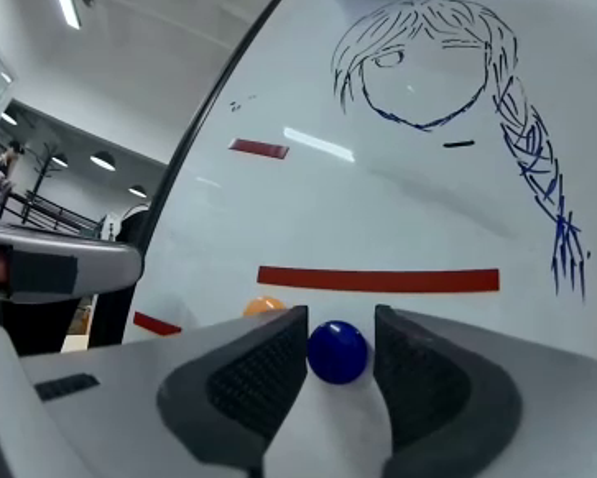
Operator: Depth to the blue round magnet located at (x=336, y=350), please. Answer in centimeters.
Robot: approx. 11.4 centimeters
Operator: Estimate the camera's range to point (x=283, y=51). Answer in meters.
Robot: approx. 0.217 meters
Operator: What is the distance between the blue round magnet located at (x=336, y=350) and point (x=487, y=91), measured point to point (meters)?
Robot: approx. 0.175 meters
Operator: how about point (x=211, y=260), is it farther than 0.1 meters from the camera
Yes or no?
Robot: yes
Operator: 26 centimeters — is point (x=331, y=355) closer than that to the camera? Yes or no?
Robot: yes
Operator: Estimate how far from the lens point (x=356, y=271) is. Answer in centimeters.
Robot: approx. 12.5 centimeters
